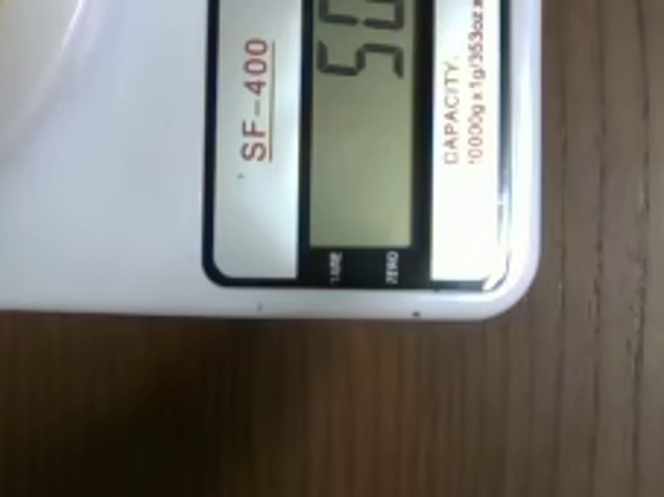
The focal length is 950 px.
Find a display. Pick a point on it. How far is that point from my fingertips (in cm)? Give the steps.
Where the fingertips would meet: at (292, 495), depth ≈ 9.5 cm
Display: at (364, 21), depth ≈ 17.6 cm
Ahead = object depth − fingertip depth = 17.6 − 9.5 = 8.1 cm
Right of the fingertips ≈ 1.2 cm
Down from the fingertips ≈ -5.9 cm
Straight-line distance = √(ahead² + right² + down²) = √(8.1² + 1.2² + (-5.9)²) = 10.1 cm
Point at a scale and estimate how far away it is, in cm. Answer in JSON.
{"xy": [226, 138], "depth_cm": 17.4}
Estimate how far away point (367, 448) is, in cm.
18.9
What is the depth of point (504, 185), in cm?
17.5
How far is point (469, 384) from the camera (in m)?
0.189
